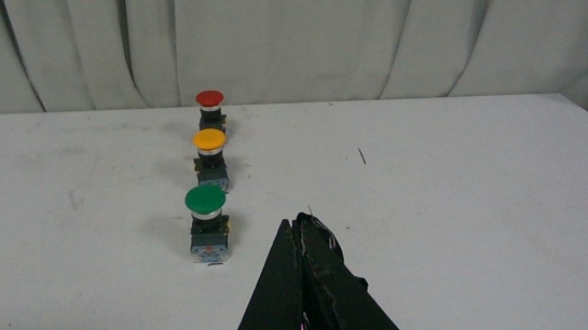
[request] Does dragging the green button at (203, 198) rightward take it away from the middle of the image?
[reply] No.
[request] Is the sign of range_to(the red-capped button at (207, 98)) minus range_to(the green button at (203, 198)) negative or positive?
[reply] Positive.
[request] A caption banner slides in from one edge of the photo. From which edge, bottom or top, must it come to cover the yellow button at (207, 139) before the green button at (203, 198)?
[reply] Top.
